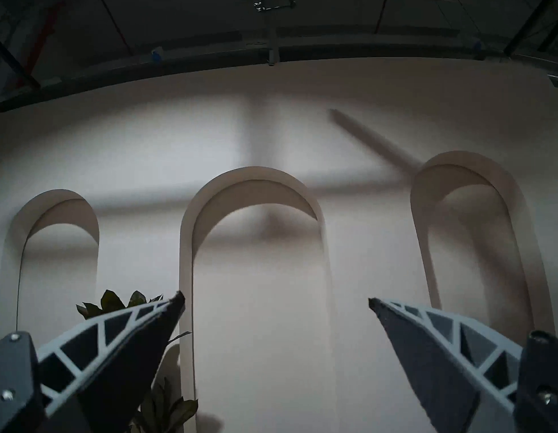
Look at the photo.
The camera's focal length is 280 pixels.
Q: Is point <203, 49> out past 1.1 metres from the camera? (yes/no)
A: yes
Q: Is it point <356, 166> or point <338, 336> that's farther from the camera? Reply in plain English.
A: From the camera's viewpoint, the farther of point <356, 166> and point <338, 336> is point <356, 166>.
Q: In this image, which is closer: point <442, 286> or point <177, 68>? Reply in plain English.
A: Weighing point <442, 286> against point <177, 68> for camera distance, the nearer is point <442, 286>.
Q: Guess how far point <396, 290> is from the lens. Reply in plain English.
A: The depth at point <396, 290> is 1.37 metres.
Q: How far away does point <359, 246> sit from the point where this was shot? Reply in plain English.
A: Point <359, 246> is at a depth of 1.45 metres.
